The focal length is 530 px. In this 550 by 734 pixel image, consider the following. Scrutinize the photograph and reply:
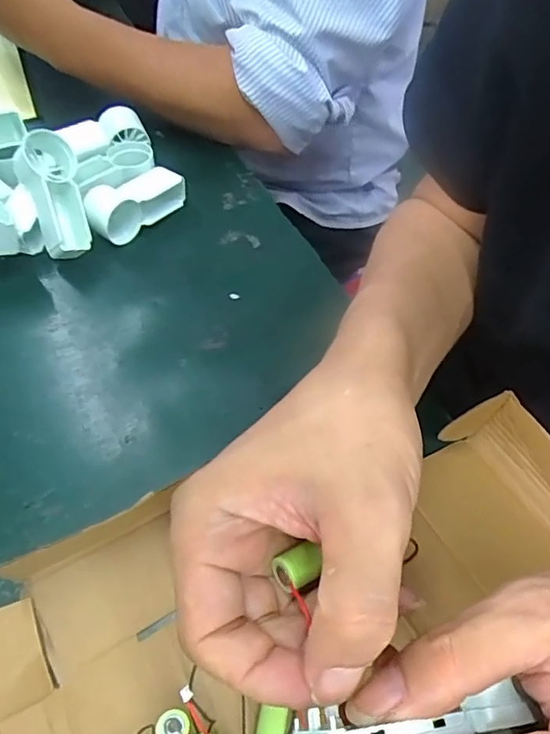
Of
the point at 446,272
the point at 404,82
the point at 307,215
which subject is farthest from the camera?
the point at 307,215

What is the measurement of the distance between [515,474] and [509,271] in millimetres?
139

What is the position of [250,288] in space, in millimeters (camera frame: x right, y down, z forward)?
(-19, -65, 452)

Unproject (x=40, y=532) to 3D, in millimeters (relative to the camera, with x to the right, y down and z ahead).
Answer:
(-141, 100, 324)

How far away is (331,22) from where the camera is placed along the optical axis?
465 millimetres

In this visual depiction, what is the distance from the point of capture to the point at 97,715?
10.66 inches

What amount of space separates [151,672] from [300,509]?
7.00 inches

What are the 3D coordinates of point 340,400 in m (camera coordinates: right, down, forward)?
(0.023, 0.012, 0.184)

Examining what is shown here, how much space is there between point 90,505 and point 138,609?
2.91 inches

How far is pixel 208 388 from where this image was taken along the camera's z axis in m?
0.393

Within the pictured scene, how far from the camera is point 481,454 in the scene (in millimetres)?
359

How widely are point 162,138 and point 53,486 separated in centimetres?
37.7

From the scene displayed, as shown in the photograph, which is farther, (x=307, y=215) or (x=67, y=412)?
(x=307, y=215)

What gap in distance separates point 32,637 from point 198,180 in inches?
16.15

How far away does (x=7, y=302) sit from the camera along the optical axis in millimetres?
440

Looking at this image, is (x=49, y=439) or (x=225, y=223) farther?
(x=225, y=223)

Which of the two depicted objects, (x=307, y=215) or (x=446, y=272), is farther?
(x=307, y=215)

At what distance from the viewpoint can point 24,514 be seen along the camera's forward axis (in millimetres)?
333

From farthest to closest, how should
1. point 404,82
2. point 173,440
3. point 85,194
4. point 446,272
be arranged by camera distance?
point 404,82 → point 85,194 → point 173,440 → point 446,272

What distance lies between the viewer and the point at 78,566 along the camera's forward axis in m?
0.296

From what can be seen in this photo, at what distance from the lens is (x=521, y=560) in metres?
0.326

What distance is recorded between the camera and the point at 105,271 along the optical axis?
459mm

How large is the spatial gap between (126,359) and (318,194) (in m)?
0.426
